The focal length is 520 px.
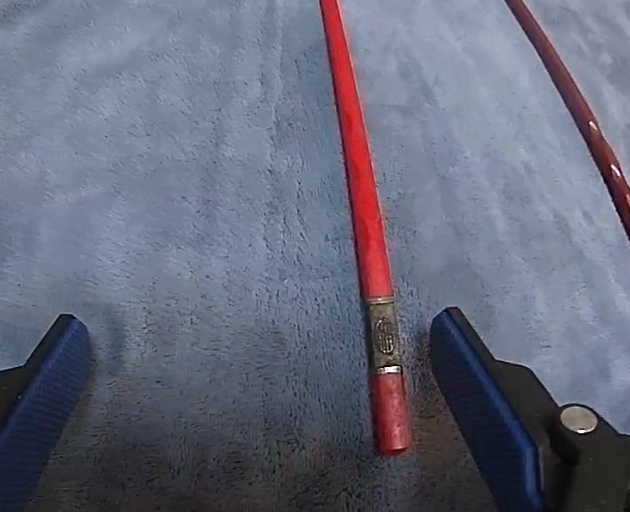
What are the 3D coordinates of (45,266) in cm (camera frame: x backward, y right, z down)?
(-12.8, -7.2, 0.5)

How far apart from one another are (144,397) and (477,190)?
11.1 cm

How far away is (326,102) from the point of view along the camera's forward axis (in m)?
0.159

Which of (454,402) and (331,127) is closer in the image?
(454,402)

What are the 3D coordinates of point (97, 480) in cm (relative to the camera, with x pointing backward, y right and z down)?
(-11.1, -5.0, 5.7)

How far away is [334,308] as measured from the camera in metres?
0.135

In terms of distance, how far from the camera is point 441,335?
0.120m

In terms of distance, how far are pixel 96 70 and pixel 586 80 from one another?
0.185 metres

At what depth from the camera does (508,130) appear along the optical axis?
0.540 feet

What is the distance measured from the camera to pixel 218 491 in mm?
115

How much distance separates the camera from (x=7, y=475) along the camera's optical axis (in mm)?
70

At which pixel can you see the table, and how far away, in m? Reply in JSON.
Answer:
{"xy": [1, 132], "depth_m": 0.140}

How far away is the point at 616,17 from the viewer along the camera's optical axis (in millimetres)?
201

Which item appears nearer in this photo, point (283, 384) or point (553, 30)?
point (283, 384)

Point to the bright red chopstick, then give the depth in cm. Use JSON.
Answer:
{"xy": [358, 161], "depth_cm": 14.8}

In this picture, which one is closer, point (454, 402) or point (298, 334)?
point (454, 402)

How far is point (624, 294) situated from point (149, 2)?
0.634ft

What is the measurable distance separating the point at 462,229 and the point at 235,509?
0.098 meters

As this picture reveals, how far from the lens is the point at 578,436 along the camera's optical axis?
0.249 feet
